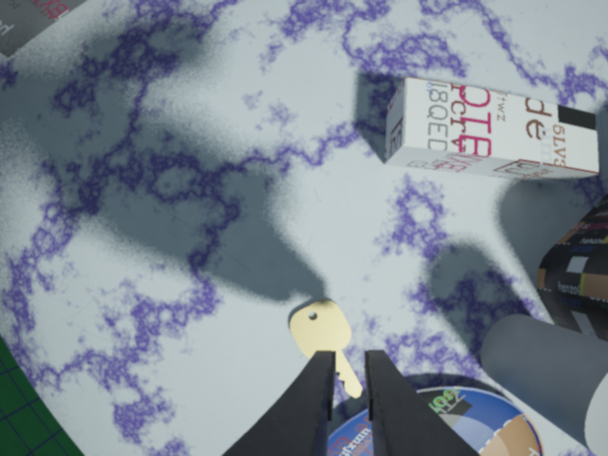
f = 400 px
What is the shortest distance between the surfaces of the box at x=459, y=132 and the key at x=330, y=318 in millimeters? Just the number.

64

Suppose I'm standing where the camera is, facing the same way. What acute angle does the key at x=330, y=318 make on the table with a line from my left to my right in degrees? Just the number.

63

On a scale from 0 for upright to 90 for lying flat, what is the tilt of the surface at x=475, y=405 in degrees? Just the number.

72

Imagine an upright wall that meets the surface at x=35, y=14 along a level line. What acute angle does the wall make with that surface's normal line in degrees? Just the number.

90

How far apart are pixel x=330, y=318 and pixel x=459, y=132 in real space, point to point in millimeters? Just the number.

92

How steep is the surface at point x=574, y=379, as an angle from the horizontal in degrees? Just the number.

90

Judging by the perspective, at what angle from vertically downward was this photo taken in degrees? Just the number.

2

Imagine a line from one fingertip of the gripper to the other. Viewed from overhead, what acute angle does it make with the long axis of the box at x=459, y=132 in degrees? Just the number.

4

